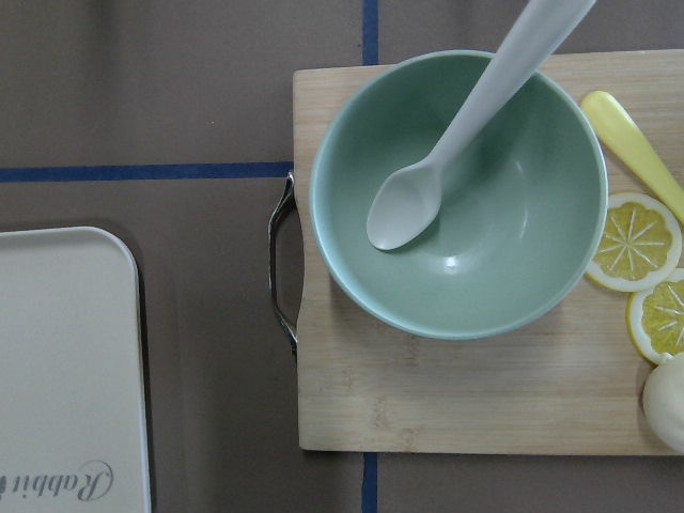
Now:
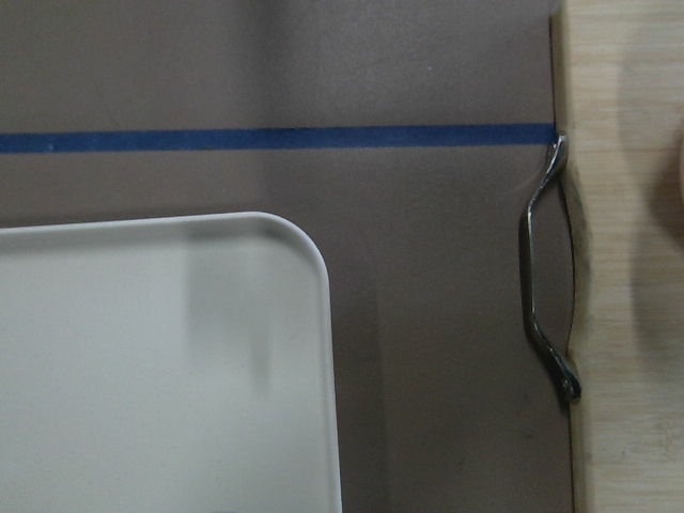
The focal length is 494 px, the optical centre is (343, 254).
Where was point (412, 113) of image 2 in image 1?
[199, 155]
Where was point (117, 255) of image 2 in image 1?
[7, 253]
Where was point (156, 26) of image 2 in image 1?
[31, 93]
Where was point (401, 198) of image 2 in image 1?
[191, 214]
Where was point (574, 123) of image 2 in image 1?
[296, 165]
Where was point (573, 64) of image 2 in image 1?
[298, 123]
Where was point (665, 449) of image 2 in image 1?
[348, 387]
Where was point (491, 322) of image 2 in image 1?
[249, 301]
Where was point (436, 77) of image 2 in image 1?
[216, 129]
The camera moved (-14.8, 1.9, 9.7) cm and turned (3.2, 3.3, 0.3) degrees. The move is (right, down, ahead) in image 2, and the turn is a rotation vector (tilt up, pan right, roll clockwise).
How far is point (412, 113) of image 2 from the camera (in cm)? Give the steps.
In image 1: (199, 155)
Lens distortion: small
With the camera's turn undone = (199, 155) rotated by (-3.2, -3.3, -0.3) degrees = (169, 183)
Disparity in x = 169 − 412 = -243 px
Pixels from centre = 169 − 343 = -174 px
Depth = (focal length × move right − pixels from centre × move ahead) ÷ disparity = (494 × (-14.8) − (-174) × 9.7) ÷ (-243) = (-7311.2 − (-1687.8)) ÷ (-243) = -5623.4 ÷ (-243) = 23.1 cm
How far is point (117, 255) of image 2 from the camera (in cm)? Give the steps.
In image 1: (7, 253)
Lens distortion: small
With the camera's turn undone = (7, 253) rotated by (-3.2, -3.3, -0.3) degrees = (-37, 283)
Disparity in x = -37 − 117 = -154 px
Pixels from centre = -37 − 343 = -380 px
Depth = (focal length × move right − pixels from centre × move ahead) ÷ disparity = (494 × (-14.8) − (-380) × 9.7) ÷ (-154) = (-7311.2 − (-3686)) ÷ (-154) = -3625.2 ÷ (-154) = 23.5 cm
